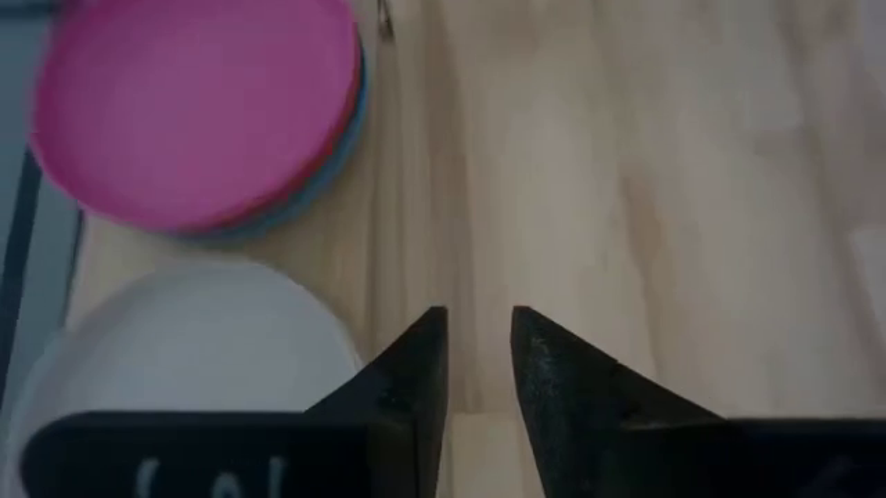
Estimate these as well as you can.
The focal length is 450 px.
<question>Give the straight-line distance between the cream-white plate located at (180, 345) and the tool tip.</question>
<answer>approx 0.216 metres</answer>
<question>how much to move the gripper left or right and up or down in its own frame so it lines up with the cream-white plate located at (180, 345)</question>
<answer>left by 0.160 metres, then down by 0.079 metres</answer>
